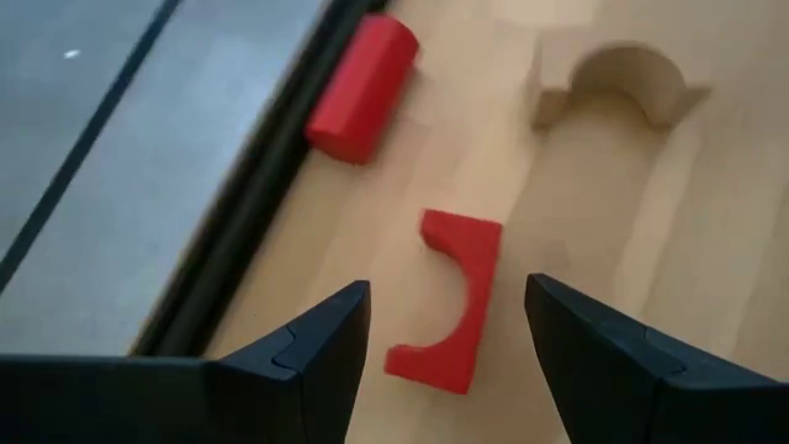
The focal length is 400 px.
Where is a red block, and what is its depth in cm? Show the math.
Position in the image: (347, 125)
Edge pixels: (335, 75), (394, 102)
Apparent size = √((394 - 335)² + (102 - 75)²) = 65 px
Real size ≈ 2.8 cm
Distance = focal length × real size / apparent size = 400 × 2.8 / 65 = 17.2 cm
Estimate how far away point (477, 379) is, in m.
0.158
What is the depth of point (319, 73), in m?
0.182
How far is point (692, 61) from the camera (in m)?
0.145
